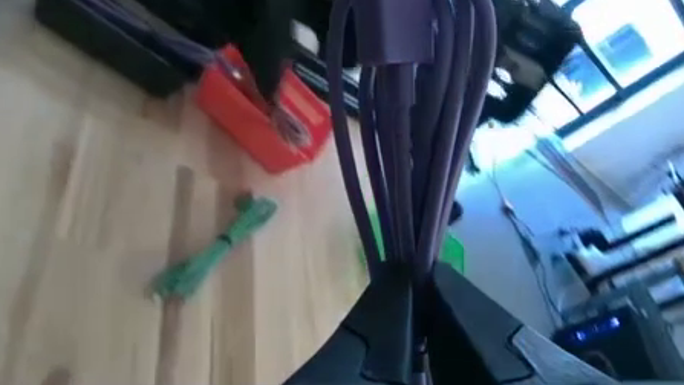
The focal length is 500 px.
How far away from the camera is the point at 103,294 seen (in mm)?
385

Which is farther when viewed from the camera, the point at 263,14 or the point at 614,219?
the point at 614,219

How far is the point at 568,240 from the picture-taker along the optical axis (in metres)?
3.778

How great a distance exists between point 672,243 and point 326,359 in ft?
12.698

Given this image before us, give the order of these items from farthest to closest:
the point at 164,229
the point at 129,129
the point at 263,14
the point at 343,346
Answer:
the point at 129,129
the point at 164,229
the point at 263,14
the point at 343,346

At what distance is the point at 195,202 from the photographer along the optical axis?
1.612 ft

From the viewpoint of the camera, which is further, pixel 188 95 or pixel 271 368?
pixel 188 95

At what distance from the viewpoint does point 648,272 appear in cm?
321.6

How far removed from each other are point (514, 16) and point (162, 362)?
35.0cm

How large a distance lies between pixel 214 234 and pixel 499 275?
2.688 meters

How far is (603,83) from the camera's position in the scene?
387.6 cm

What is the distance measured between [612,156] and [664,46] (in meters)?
0.939

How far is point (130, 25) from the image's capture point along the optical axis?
1.585ft

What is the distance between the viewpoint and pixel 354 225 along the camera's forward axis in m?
0.655

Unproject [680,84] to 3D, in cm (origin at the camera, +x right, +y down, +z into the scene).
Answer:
(260.4, -83.2, 361.9)

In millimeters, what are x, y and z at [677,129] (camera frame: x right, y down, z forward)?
(2676, -508, 3755)

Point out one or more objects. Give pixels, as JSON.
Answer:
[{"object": "purple cable", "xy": [410, 103]}]

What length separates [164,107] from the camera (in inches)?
20.66
